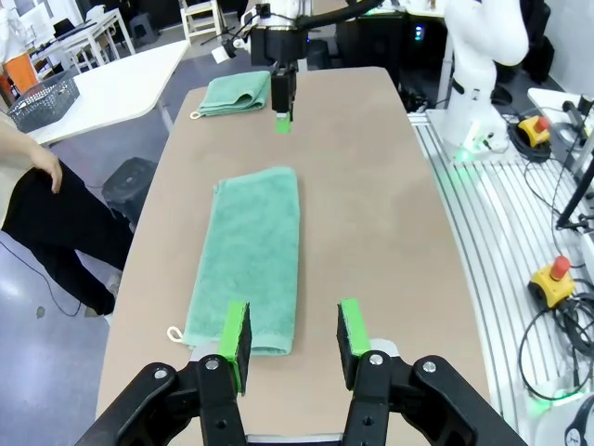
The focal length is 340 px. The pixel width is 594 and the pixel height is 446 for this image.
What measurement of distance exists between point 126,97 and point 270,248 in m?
0.864

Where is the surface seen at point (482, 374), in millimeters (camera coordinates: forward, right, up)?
(391, 263, -201)

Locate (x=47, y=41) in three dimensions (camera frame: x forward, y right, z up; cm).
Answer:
(220.3, -234.3, 180.6)

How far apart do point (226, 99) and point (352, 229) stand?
515 millimetres

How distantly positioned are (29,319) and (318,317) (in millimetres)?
1916

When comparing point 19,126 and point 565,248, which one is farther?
point 19,126

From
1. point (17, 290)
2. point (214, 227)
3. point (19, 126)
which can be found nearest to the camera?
point (214, 227)

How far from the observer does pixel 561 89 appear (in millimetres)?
2030

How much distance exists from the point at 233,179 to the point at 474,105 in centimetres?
61.7

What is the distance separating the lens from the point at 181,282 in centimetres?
54.5

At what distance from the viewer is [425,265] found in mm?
507

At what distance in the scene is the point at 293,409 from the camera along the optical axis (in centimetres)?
40.6

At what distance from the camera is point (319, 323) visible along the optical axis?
1.555 ft

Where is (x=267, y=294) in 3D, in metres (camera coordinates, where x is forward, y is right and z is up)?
(0.496, -0.039, -0.093)

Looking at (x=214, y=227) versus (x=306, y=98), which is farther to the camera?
(x=306, y=98)

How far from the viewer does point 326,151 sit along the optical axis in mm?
687

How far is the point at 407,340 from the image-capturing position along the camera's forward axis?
1.448 ft

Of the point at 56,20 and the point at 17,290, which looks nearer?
the point at 17,290

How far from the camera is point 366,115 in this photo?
74.8 centimetres

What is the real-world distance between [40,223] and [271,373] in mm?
857

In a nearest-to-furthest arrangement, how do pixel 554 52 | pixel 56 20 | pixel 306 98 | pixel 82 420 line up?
pixel 306 98, pixel 82 420, pixel 554 52, pixel 56 20

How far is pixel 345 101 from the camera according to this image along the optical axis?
2.592 feet

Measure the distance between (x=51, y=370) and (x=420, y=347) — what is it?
5.737 feet
